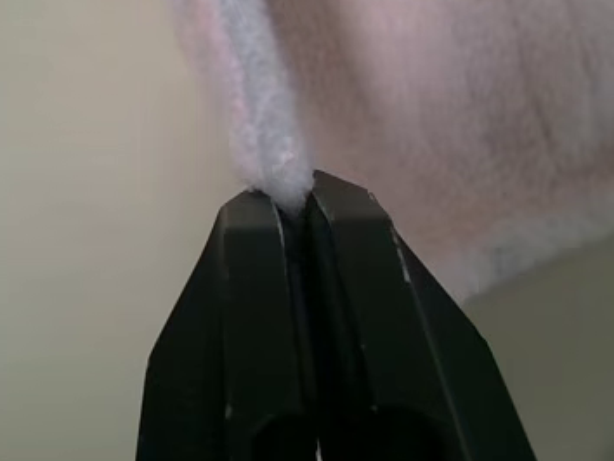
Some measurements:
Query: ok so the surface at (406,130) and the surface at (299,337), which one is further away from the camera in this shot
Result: surface at (406,130)
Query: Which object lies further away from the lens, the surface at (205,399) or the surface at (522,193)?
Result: surface at (522,193)
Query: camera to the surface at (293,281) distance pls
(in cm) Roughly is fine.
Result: 8
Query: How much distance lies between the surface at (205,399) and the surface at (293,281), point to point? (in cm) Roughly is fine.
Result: 2
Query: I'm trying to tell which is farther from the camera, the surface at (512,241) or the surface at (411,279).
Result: surface at (512,241)
